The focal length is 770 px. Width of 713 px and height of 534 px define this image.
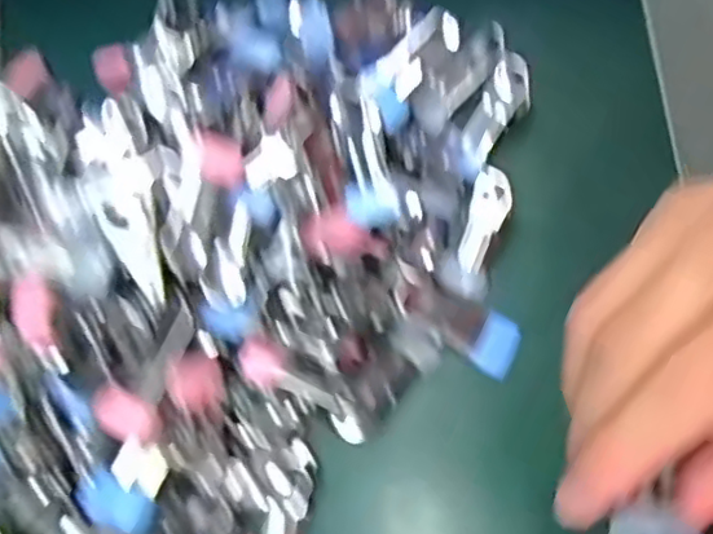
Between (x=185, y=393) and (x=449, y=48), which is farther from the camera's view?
(x=449, y=48)

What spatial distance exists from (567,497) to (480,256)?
0.513 feet

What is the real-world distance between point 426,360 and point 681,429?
159mm

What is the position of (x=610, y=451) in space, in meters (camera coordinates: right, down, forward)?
(0.063, 0.046, 0.181)

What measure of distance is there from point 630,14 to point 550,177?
0.097 meters

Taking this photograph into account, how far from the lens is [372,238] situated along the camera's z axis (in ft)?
1.114

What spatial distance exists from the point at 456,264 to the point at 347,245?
0.047 metres

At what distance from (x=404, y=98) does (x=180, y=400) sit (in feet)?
0.514

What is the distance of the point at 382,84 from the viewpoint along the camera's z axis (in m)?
0.343

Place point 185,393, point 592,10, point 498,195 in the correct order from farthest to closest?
point 592,10 → point 498,195 → point 185,393

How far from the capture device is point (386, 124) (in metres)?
0.342

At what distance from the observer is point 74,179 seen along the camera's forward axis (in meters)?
0.324

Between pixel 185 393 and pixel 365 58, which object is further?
pixel 365 58

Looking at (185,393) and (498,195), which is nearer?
(185,393)

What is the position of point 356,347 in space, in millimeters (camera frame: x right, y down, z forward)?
(1, 33, 316)

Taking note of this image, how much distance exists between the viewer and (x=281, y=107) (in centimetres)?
34.6

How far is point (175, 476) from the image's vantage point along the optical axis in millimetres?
309

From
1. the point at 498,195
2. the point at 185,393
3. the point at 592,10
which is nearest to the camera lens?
the point at 185,393

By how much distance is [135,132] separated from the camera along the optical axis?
337mm

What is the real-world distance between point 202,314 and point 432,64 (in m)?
0.145

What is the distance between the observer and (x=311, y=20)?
35.5cm

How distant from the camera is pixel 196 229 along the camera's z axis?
0.313m

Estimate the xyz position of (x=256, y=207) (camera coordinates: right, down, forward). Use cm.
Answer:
(-3.8, -2.3, 33.0)
